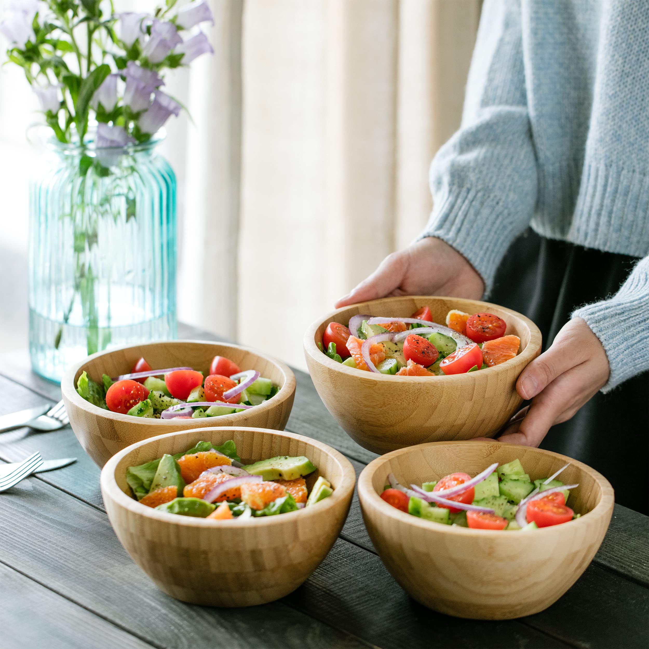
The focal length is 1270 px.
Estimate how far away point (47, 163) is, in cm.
121.2
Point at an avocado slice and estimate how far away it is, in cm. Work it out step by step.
Location: (282, 468)
Opposite edges: (244, 468), (315, 466)
Apparent span = √((315 − 244)² + (468 − 466)²) = 71 px
Actual span ≈ 4.9 cm
Distance = focal length × actual span ÷ apparent span = 1270 × 4.9 ÷ 71 = 87.6 cm
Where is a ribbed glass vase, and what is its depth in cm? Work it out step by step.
Location: (100, 251)
Opposite edges: (60, 379), (114, 148)
Apparent span = √((114 − 60)² + (379 − 148)²) = 237 px
Actual span ≈ 22.8 cm
Distance = focal length × actual span ÷ apparent span = 1270 × 22.8 ÷ 237 = 122.2 cm
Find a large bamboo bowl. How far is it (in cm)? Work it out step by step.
Location: (483, 552)
Opposite edges: (366, 521), (600, 544)
Apparent span = √((600 − 366)² + (544 − 521)²) = 235 px
Actual span ≈ 15.1 cm
Distance = focal length × actual span ÷ apparent span = 1270 × 15.1 ÷ 235 = 81.6 cm
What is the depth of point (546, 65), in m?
1.303
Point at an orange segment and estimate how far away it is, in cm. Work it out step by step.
Location: (200, 464)
Opposite edges: (180, 470), (228, 457)
Apparent span = √((228 − 180)² + (470 − 457)²) = 50 px
Actual span ≈ 3.4 cm
Distance = focal length × actual span ÷ apparent span = 1270 × 3.4 ÷ 50 = 86.4 cm
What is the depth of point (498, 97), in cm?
135.5
